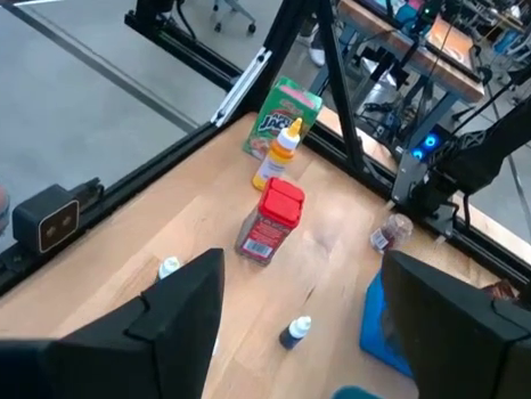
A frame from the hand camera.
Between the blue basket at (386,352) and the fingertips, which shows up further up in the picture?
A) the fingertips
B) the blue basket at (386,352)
A
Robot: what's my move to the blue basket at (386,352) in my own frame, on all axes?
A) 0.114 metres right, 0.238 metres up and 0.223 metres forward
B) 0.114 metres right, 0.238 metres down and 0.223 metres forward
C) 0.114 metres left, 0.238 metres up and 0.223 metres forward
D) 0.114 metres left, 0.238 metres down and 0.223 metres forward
B
